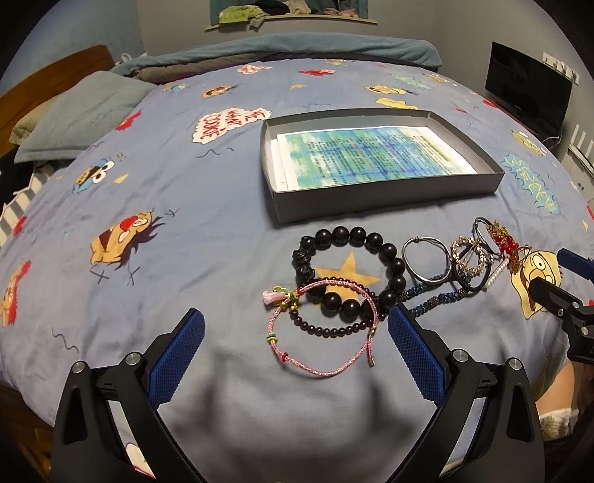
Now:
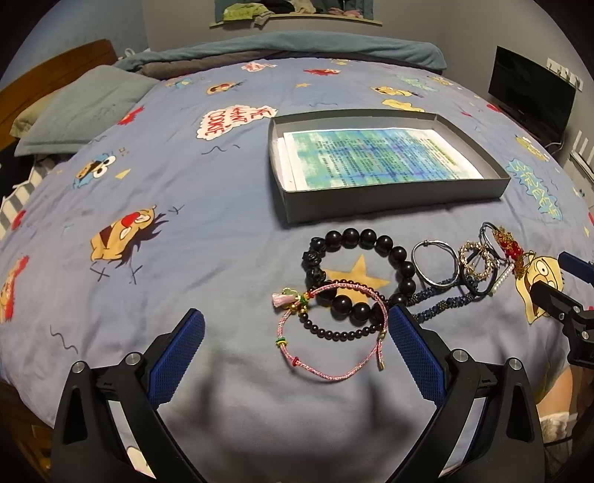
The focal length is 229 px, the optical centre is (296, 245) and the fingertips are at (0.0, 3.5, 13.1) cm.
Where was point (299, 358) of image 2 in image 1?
[289, 353]
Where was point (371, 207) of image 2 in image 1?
[362, 206]
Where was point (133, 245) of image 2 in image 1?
[131, 248]
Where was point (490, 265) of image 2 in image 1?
[483, 261]
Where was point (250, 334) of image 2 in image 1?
[241, 333]
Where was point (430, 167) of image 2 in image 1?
[422, 164]
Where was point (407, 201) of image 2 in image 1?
[398, 199]
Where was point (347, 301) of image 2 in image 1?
[336, 298]
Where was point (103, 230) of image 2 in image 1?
[102, 234]
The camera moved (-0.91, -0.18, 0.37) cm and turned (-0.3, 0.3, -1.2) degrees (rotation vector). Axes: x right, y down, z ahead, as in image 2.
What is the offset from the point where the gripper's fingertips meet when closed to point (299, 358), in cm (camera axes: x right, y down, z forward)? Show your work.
In image 1: (289, 353)
Lens distortion: too large to triangulate
Estimated depth ≈ 14.3 cm
Right of the camera ≈ 0.2 cm
Down from the camera ≈ 7.7 cm
From the fingertips = (right, down, depth) − fingertips = (0.2, 7.7, 14.3) − (0.0, 3.5, 13.1) = (0.2, 4.2, 1.2) cm
Between the fingers? no
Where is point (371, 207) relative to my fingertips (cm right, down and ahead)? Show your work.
In image 1: (362, 206)
Lens distortion: too large to triangulate
Estimated depth ≈ 20.0 cm
Right of the camera ≈ 6.9 cm
Down from the camera ≈ -3.4 cm
From the fingertips = (right, down, depth) − fingertips = (6.9, -3.4, 20.0) − (0.0, 3.5, 13.1) = (6.9, -6.9, 6.9) cm
Between the fingers? no
